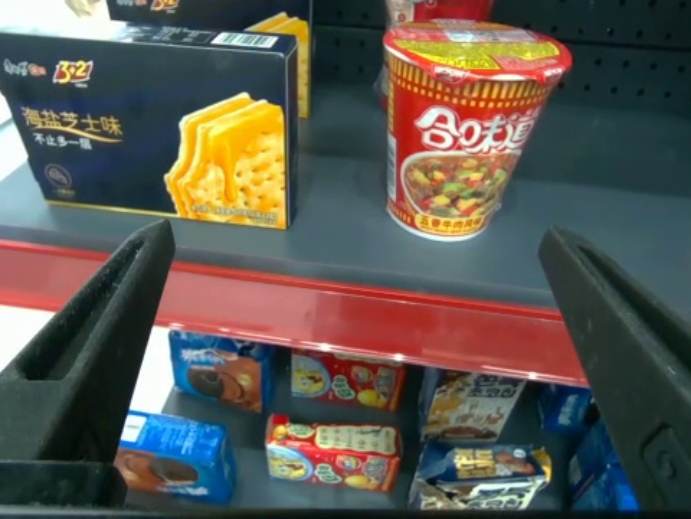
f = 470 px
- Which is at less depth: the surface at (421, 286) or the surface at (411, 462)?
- the surface at (421, 286)
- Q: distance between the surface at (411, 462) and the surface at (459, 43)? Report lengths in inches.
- 22.3 in
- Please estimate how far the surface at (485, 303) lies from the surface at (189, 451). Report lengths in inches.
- 17.4 in
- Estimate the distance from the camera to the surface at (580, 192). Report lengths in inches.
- 15.3 in
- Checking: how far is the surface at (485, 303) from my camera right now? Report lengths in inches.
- 11.8 in
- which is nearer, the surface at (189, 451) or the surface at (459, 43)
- the surface at (459, 43)
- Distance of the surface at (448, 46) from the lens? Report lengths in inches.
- 11.0 in
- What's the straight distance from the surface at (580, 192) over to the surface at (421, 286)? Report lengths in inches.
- 7.0 in
